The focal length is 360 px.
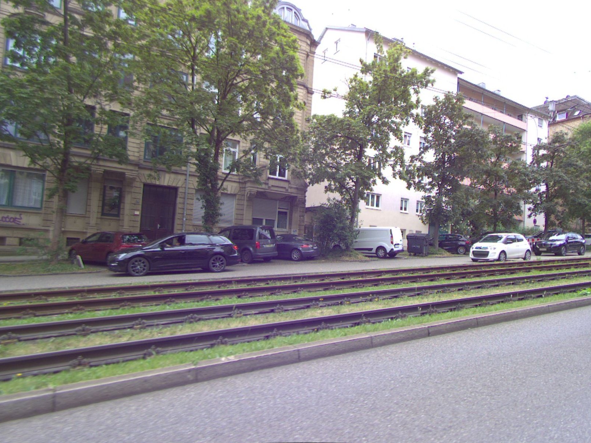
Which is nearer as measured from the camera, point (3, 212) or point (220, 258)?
point (220, 258)

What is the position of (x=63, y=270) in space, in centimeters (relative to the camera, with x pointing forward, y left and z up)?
(1349, 840, -171)

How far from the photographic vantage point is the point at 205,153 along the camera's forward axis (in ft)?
51.9

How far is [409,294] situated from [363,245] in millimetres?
14587

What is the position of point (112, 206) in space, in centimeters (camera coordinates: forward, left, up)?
(2439, 1202, 91)

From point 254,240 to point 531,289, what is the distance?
1201cm

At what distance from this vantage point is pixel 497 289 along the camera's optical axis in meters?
8.47

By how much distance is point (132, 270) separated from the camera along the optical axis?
515 inches

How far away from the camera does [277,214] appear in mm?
25341

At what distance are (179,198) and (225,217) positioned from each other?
3.09 meters

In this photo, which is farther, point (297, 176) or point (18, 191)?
point (297, 176)

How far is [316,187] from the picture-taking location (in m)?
33.5

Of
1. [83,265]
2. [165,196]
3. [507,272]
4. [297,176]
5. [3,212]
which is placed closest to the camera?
[507,272]

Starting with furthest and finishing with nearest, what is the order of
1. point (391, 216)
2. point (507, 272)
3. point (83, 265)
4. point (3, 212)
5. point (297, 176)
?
point (391, 216)
point (297, 176)
point (3, 212)
point (83, 265)
point (507, 272)

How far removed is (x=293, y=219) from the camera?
83.6 ft

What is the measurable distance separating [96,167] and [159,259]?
982 cm

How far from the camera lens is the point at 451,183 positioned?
24.0 meters

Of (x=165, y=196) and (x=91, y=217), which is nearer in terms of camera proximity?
(x=91, y=217)

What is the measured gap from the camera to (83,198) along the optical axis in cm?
1986

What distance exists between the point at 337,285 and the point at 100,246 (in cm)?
1107

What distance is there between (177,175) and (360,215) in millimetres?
14080

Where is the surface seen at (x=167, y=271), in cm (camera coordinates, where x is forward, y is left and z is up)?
(1281, 444, -166)

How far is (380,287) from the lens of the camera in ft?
28.8
